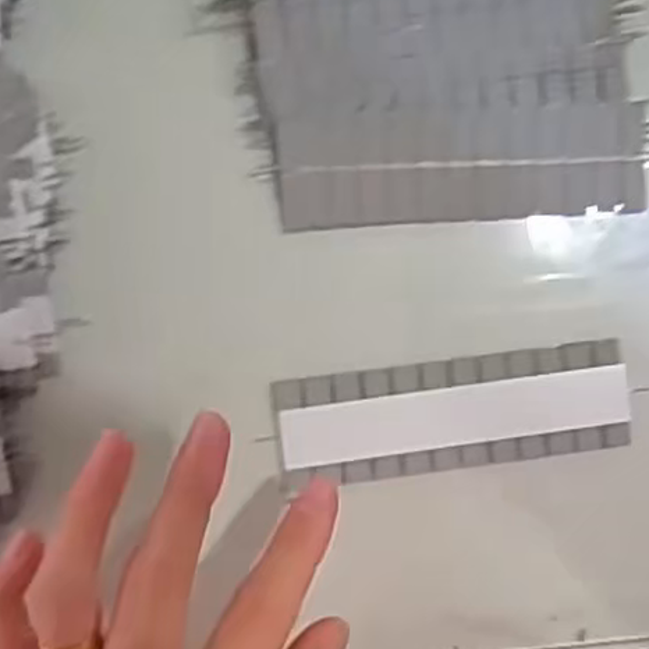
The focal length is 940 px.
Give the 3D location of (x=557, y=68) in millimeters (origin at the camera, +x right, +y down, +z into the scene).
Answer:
(83, -91, 326)

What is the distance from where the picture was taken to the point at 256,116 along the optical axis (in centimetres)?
33.4

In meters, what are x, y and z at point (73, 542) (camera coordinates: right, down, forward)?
(-0.068, 0.059, 0.261)

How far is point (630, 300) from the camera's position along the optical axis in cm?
33.5

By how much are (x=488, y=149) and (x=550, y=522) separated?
136 mm

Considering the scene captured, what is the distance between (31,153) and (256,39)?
86 millimetres

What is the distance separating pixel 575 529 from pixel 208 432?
150 mm

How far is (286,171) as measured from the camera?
331 millimetres

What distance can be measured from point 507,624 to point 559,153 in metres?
0.170

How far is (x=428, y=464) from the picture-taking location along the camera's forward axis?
1.100 feet

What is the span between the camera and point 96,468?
26.0 centimetres

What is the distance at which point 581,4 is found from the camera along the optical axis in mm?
324

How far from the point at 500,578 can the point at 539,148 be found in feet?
0.509

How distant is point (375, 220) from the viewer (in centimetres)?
33.4

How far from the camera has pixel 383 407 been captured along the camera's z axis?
33.6 cm

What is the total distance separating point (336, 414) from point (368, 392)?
14 millimetres

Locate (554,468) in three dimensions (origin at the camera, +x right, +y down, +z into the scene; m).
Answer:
(0.083, 0.052, 0.335)

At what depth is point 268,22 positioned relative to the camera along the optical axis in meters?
0.323
